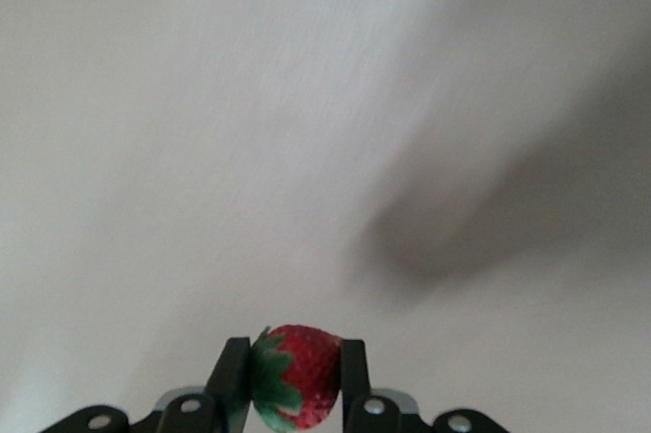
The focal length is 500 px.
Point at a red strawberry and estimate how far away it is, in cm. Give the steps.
Location: (294, 358)
Opposite edges: (296, 326), (296, 429)
Size in pixels = 429 − 326 = 103 px
Real size ≈ 3.0 cm
Depth = focal length × real size ÷ size in pixels = 500 × 3.0 ÷ 103 = 14.6 cm
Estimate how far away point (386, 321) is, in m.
0.216
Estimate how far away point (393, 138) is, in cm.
18.8
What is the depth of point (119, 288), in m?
0.257
